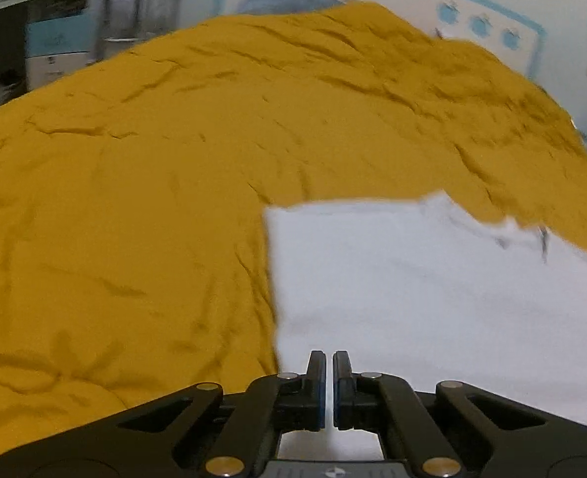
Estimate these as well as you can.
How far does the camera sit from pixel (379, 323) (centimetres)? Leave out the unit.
24.8

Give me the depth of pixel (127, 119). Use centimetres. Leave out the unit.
47.9

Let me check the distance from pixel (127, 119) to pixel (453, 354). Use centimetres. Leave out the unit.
50.5

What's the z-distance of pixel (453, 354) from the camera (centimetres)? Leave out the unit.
23.4

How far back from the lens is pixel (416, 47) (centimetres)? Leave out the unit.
111.0

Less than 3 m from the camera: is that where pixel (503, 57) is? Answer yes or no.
Yes.

